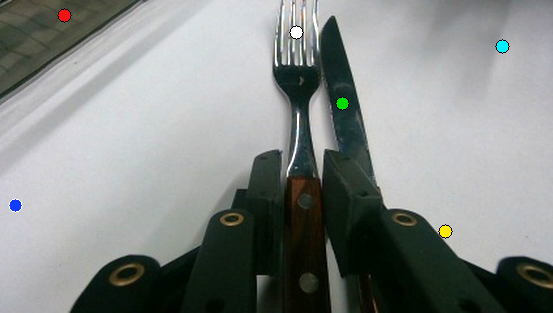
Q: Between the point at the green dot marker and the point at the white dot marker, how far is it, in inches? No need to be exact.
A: 2 inches
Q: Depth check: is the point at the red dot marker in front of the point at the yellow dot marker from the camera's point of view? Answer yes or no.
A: no
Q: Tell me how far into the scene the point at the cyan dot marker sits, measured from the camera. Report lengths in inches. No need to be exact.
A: 6 inches
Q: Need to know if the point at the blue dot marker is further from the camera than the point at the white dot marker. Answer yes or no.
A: no
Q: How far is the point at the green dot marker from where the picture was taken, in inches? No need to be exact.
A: 5 inches
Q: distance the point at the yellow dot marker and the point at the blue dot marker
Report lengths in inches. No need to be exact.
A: 6 inches
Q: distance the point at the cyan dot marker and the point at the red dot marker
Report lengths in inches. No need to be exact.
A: 9 inches
